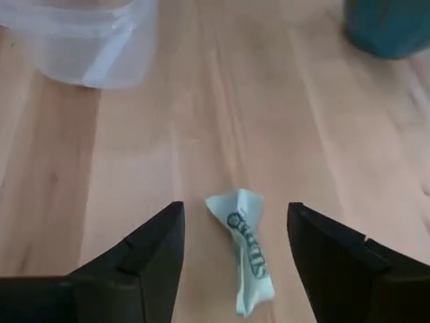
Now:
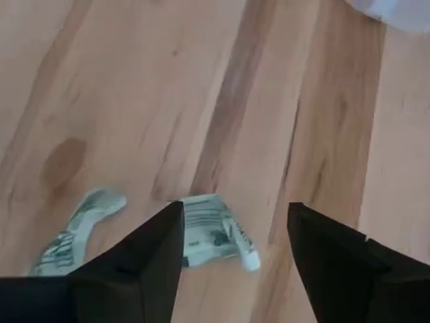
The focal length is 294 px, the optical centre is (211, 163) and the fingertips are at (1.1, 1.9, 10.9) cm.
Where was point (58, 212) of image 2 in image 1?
out of view
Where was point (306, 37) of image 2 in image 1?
[13, 120]
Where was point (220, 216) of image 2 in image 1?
out of view
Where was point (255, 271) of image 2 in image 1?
out of view
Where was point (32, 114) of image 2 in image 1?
out of view
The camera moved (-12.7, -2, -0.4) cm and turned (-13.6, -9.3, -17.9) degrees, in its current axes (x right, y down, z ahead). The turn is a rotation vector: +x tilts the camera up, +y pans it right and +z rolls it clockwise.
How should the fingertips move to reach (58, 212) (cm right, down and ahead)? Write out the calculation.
In image 1: out of view, so can't triangulate
Depth ~ 14.5 cm
Right of the camera = (x - centre x) * depth / focal length = (58 - 211) * 14.5 / 294 = -7.5 cm
Down from the camera = (y - centre y) * depth / focal length = (212 - 163) * 14.5 / 294 = 2.4 cm
Offset = (right, down, depth) - fingertips = (-7.5, 2.4, 14.5) - (1.1, 1.9, 10.9) = (-8.6, 0.5, 3.6) cm
Between the fingers? no
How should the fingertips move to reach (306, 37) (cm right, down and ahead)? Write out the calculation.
In image 1: (13, 120)
Lens distortion: small
Without the rotation = (13, 120) rotated by (13.6, 9.3, 17.9) degrees = (95, 0)
Shift in x = 95 - 306 = -211 px
Pixels from centre = 95 - 211 = -116 px
Depth = (focal length * move right - pixels from centre * move ahead) / shift = (294 * (-12.7) - (-116) * (-0.4)) / (-211) = (-3733.8 - 46.4) / (-211) = -3780.2 / (-211) = 17.9 cm
Right of the camera = (x - centre x) * depth / focal length = (306 - 211) * 17.9 / 294 = 5.8 cm
Down from the camera = (y - centre y) * depth / focal length = (37 - 163) * 17.9 / 294 = -7.7 cm
Offset = (right, down, depth) - fingertips = (5.8, -7.7, 17.9) - (1.1, 1.9, 10.9) = (4.7, -9.6, 7.0) cm
Between the fingers? no
